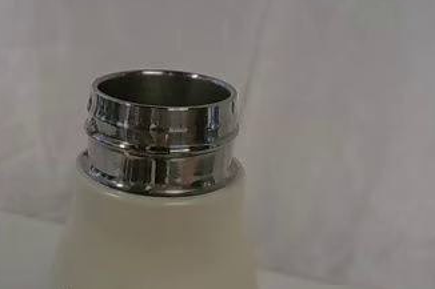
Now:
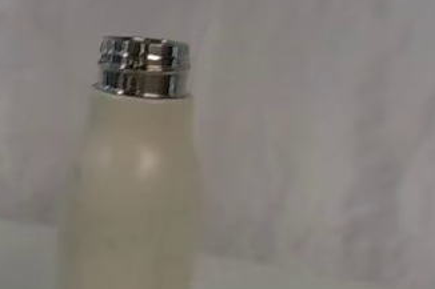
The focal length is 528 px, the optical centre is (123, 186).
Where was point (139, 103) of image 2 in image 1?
[153, 205]
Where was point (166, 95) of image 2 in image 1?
[196, 188]
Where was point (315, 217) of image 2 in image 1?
[407, 224]
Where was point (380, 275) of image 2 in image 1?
out of view
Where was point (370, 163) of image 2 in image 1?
out of view
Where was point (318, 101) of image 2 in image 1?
[421, 81]
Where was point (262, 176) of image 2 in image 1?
[341, 173]
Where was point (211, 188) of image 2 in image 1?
[276, 185]
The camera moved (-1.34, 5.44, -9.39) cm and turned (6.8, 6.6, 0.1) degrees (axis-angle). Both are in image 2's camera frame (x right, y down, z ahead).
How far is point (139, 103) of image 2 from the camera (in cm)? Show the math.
Same point in image 1: (153, 205)
Lens distortion: small
Corrected for the turn = (153, 205) rotated by (-6.8, -6.6, -0.1) degrees = (92, 268)
Parallax in y = 268 - 103 = 165 px
Pixels from centre = 268 - 186 = 82 px
Depth = (focal length · move down - pixels from centre · move ahead) / parallax = (528 · 5.44 - 82 · (-9.39)) / 165 = (2872.32 - (-769.98)) / 165 = 3642.3 / 165 = 22.1 cm
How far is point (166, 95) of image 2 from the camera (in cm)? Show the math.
Same point in image 1: (196, 188)
Lens distortion: small
Corrected for the turn = (196, 188) rotated by (-6.8, -6.6, -0.1) degrees = (135, 251)
Parallax in y = 251 - 95 = 156 px
Pixels from centre = 251 - 186 = 65 px
Depth = (focal length · move down - pixels from centre · move ahead) / parallax = (528 · 5.44 - 65 · (-9.39)) / 156 = (2872.32 - (-610.35)) / 156 = 3482.67 / 156 = 22.3 cm
